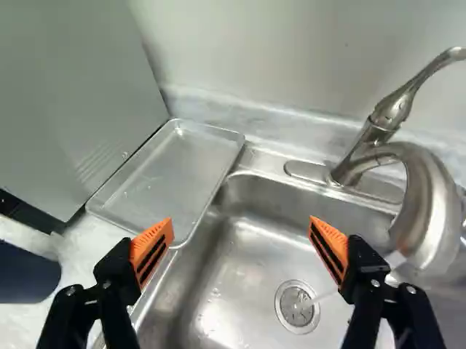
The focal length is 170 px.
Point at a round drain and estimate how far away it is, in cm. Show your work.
Pixel: (298, 313)
Opposite edges: (275, 307), (319, 307)
Apparent size = 319 − 275 = 44 px
True size ≈ 11.1 cm
Distance = focal length × true size ÷ apparent size = 170 × 11.1 ÷ 44 = 42.9 cm
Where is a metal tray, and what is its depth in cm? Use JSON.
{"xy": [173, 176], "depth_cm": 41.5}
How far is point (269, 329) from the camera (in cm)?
41.3
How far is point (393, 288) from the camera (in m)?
0.105
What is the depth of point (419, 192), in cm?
15.4
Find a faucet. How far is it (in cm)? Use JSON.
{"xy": [424, 230], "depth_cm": 14.4}
